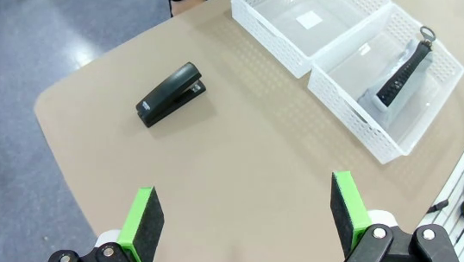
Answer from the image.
longest side of the black stapler @ (x=182, y=86) ... 11 cm.
straight-line distance the black stapler @ (x=182, y=86) to the white label @ (x=309, y=19) ... 33 cm.
the black stapler @ (x=182, y=86) z distance from camera ... 48 cm.
